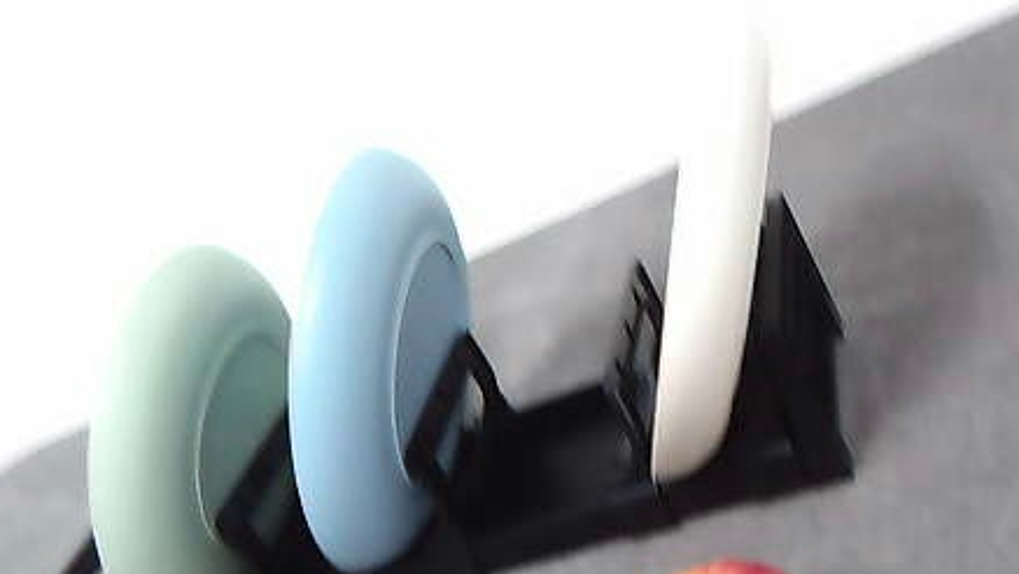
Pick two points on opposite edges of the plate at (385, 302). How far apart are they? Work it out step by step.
Actual size ≈ 17.4 cm
Opposite edges: (333, 563), (412, 165)
Size in the image = √((412 − 333)² + (563 − 165)²) = 406 px
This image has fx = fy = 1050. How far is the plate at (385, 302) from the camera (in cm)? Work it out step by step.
Distance from the camera = focal length × actual size / size in the image = 1050 × 17.4 / 406 = 45.0 cm
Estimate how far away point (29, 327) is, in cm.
95.9
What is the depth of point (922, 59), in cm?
69.3
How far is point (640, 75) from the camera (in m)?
0.759
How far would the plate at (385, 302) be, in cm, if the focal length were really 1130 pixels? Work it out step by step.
Distance from the camera = focal length × actual size / size in the image = 1130 × 17.4 / 406 = 48.4 cm
